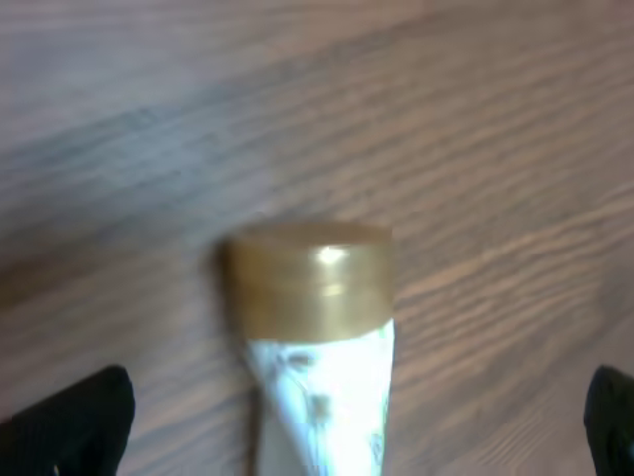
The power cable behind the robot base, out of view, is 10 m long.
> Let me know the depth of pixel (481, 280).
20.7 cm
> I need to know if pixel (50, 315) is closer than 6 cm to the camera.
no
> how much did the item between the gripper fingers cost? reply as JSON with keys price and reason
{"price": null, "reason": "can't tell the price from a photo"}
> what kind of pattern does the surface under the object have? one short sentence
It has a streaky brown wood-grain pattern.
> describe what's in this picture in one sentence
A blurry close-up of a tube-like item with a gold cap and a pale body on a brown wood-grain surface, with dark gripper fingers at the lower left and right edges.
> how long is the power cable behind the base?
10 m
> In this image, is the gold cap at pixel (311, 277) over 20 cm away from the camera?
no
